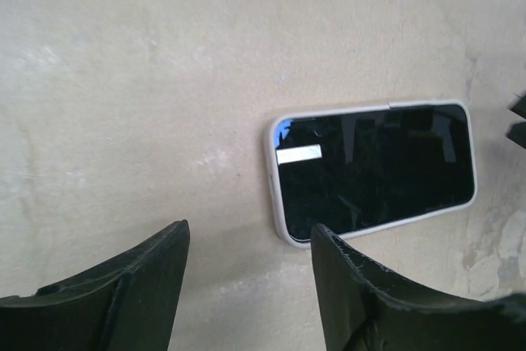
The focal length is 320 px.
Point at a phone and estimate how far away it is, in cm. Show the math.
Location: (371, 166)
Edge pixels: (364, 107), (378, 230)
Apparent size = sqrt((378 - 364)^2 + (230 - 107)^2) = 124 px
Physical size: about 7.7 cm
Depth = focal length * physical size / apparent size = 320 * 7.7 / 124 = 19.9 cm
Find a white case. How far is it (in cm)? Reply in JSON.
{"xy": [423, 102], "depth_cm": 20.8}
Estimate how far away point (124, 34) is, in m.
0.155
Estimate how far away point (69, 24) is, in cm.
14.7
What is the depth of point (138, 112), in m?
0.158
